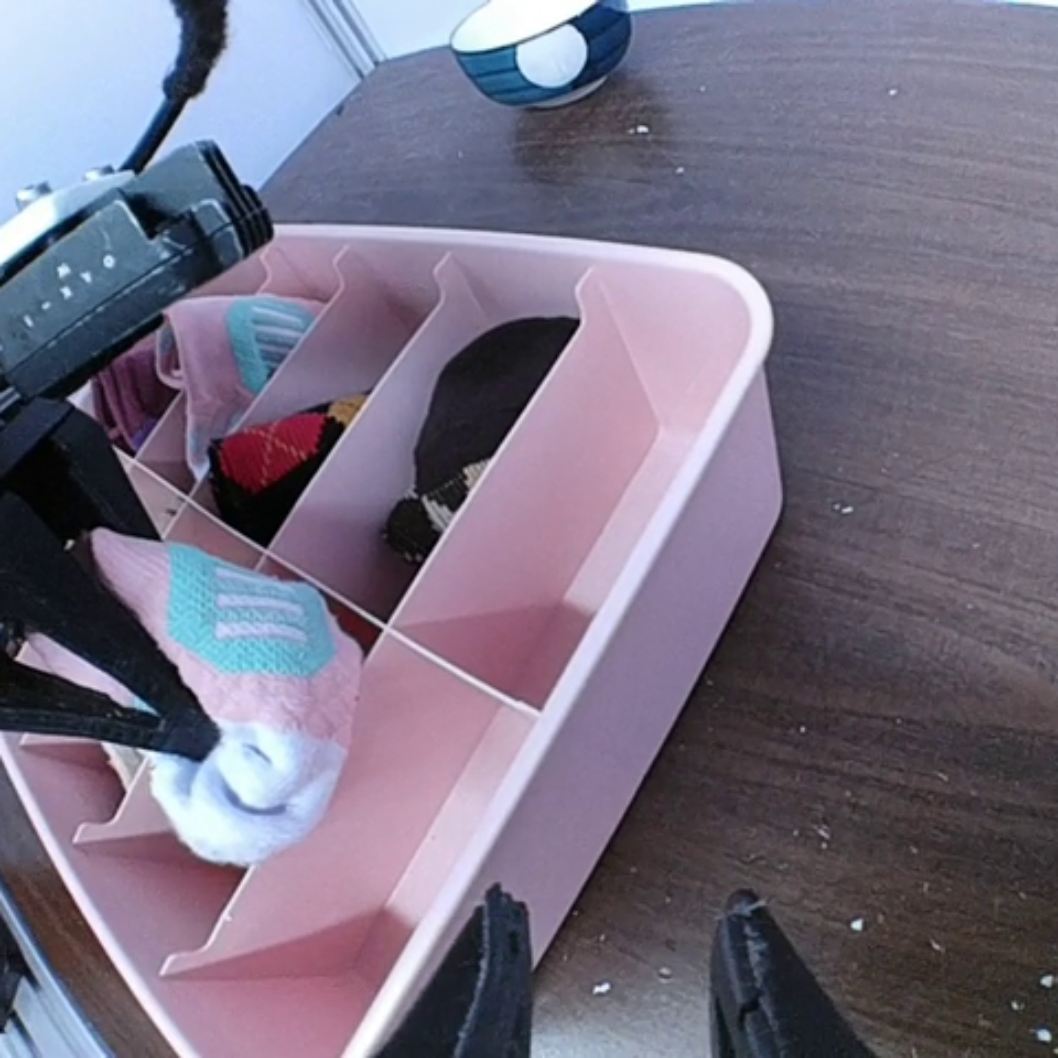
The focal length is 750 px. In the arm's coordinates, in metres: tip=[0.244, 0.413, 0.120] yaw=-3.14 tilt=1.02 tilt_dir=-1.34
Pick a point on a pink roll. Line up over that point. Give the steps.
Pink roll: at (241, 662)
Where the gripper would land: (761, 928)
Error right in the picture ≈ -0.089 m
Error up in the picture ≈ 0.051 m
Picture right, in the arm's axes = (cos(yaw), sin(yaw)) = (cos(-3.14), sin(-3.14)) = (-1.000, -0.002)
Picture up, in the arm's axes = (-sin(yaw), cos(yaw)) = (0.002, -1.000)
Move = error right · picture right + error up · picture up = -0.089 · (-1.000, -0.002) + 0.051 · (0.002, -1.000) = (0.089, -0.051) m
Target = tip + move = (0.244, 0.413) + (0.089, -0.051) = (0.333, 0.362) m
Length of the move = √(0.089² + (-0.051)²) = 0.103 m
Already lined up (within 0.02 m)? 0.103 ≥ 0.02, so no
